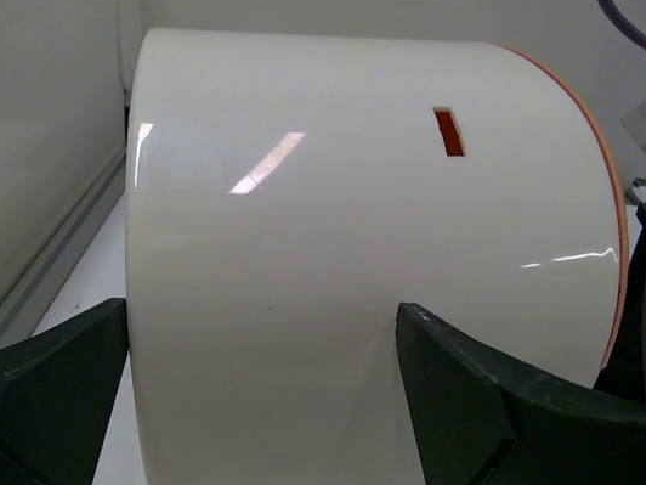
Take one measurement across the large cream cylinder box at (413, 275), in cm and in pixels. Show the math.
Real size ~ 16.1 cm
Edge pixels: (127, 270), (624, 279)
Size in the image = sqrt((624 - 127)**2 + (279 - 270)**2) = 497 px
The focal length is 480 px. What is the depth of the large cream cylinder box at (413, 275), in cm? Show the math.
Distance = focal length * real size / size in the image = 480 * 16.1 / 497 = 15.5 cm
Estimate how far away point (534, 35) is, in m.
0.619
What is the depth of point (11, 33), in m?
0.384
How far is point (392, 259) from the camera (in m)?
0.145
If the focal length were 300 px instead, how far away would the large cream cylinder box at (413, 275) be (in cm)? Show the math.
Distance = focal length * real size / size in the image = 300 * 16.1 / 497 = 9.7 cm
